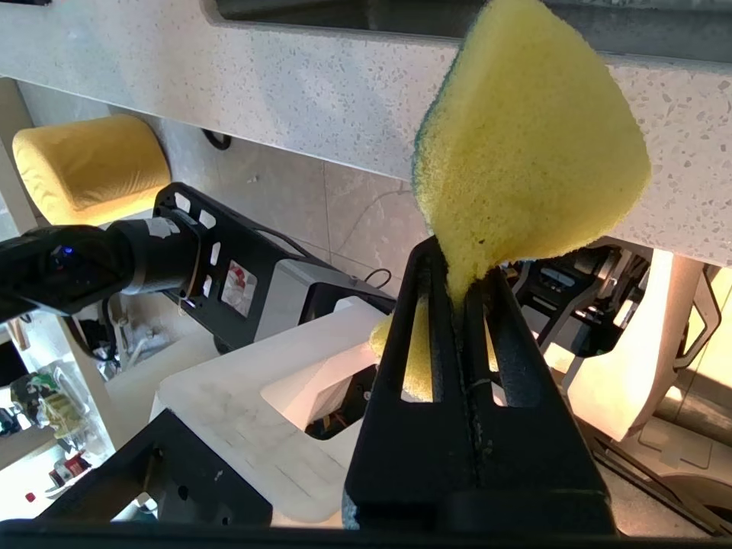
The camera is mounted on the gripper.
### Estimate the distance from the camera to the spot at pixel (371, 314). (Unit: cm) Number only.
47.9

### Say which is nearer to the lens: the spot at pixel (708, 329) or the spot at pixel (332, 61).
spot at pixel (332, 61)

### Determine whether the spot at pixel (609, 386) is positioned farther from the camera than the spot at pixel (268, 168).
No.

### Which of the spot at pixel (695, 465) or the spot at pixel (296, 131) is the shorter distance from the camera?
spot at pixel (296, 131)

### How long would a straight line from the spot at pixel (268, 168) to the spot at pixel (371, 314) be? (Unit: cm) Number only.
152.0

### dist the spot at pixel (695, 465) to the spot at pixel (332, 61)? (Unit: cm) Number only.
120.9

